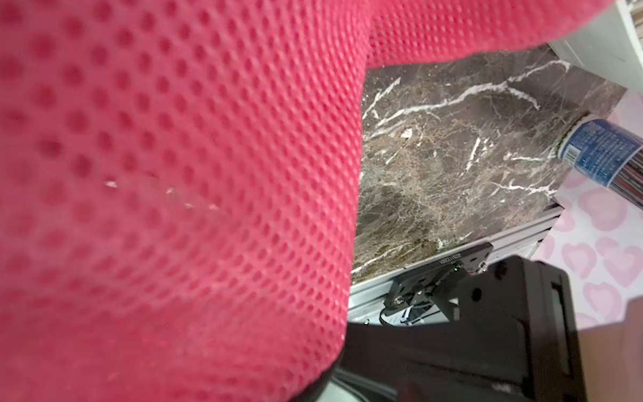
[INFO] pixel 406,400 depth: 8.4 cm
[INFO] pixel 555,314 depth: 14.0 cm
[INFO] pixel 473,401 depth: 12.5 cm
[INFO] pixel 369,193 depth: 31.4 cm
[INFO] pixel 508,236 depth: 57.6 cm
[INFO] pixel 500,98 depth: 33.1 cm
